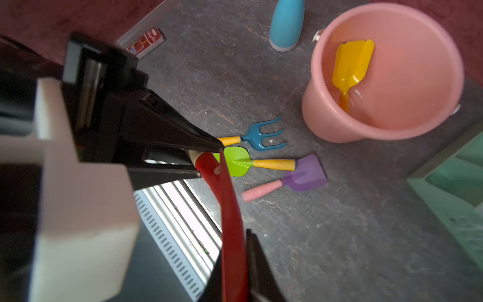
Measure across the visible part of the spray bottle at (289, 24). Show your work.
True size ≈ 7.8 cm
Edge pixels: (271, 22), (302, 27)
Apparent size = √((302 − 271)² + (27 − 22)²) = 31 px
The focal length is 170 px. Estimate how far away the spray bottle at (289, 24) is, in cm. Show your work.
Depth = focal length × true size ÷ apparent size = 170 × 7.8 ÷ 31 = 42.8 cm
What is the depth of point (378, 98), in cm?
38.1
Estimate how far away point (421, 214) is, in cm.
38.7
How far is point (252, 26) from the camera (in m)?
0.50
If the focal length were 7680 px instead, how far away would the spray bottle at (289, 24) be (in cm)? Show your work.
Depth = focal length × true size ÷ apparent size = 7680 × 7.8 ÷ 31 = 1932.4 cm
